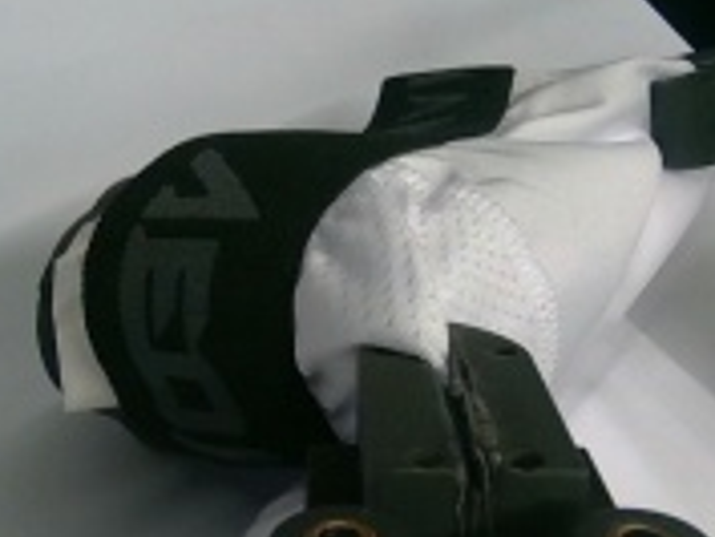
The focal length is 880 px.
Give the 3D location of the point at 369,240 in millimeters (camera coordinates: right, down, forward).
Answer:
(2, -3, 108)

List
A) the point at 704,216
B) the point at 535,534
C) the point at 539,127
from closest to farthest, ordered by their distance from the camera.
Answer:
the point at 535,534
the point at 539,127
the point at 704,216

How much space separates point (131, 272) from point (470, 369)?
0.055 metres

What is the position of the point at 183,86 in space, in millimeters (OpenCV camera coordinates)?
(-49, -51, 252)

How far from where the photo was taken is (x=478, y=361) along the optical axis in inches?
4.00

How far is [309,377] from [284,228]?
2.0cm

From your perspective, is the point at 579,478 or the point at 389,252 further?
the point at 389,252

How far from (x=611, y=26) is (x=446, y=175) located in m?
0.313

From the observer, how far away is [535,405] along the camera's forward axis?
9.1 cm

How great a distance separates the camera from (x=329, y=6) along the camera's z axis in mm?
309

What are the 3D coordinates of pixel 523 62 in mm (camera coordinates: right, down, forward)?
(65, -79, 349)

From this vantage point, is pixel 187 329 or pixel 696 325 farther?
pixel 696 325

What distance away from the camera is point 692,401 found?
281mm

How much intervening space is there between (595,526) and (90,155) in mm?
180

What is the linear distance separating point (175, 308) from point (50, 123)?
4.61 inches

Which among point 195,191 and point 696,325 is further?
point 696,325

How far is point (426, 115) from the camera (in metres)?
0.215

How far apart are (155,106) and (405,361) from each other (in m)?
0.162

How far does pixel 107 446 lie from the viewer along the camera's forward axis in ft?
0.587

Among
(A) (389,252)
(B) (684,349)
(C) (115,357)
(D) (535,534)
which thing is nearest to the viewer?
(D) (535,534)

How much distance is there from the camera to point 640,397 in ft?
0.884

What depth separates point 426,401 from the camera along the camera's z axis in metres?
0.092

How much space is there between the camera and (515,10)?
0.370 metres
